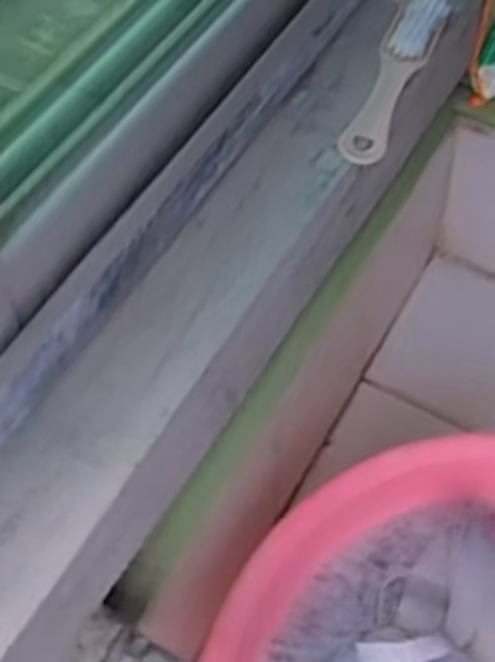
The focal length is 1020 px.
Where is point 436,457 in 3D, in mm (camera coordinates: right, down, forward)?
(135, 88, 735)

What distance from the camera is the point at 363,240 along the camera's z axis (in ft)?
2.495

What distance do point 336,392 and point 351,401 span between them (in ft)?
0.049

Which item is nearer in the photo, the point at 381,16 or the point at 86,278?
the point at 86,278

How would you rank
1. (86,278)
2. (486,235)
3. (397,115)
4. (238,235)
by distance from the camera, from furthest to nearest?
(486,235)
(397,115)
(238,235)
(86,278)

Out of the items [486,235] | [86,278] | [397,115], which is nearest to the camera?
[86,278]

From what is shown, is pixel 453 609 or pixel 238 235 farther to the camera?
pixel 453 609

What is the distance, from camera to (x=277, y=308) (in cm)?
63.7

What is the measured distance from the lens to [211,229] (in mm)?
624

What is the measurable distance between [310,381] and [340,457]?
0.073 metres

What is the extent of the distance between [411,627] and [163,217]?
32.2 centimetres

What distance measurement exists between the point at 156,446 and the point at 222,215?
0.502ft

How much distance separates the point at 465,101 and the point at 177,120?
0.353 meters

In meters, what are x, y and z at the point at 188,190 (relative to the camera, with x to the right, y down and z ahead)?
(-0.035, -0.082, 0.597)

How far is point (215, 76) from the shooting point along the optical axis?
0.588 meters

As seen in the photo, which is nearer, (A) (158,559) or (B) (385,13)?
(A) (158,559)

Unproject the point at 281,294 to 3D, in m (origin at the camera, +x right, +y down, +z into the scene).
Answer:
(0.021, -0.023, 0.628)

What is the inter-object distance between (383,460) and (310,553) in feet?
0.264

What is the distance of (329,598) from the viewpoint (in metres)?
0.721

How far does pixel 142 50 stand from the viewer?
1.790ft

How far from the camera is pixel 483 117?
2.717 ft

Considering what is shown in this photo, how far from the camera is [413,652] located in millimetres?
685

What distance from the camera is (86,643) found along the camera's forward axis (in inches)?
22.41
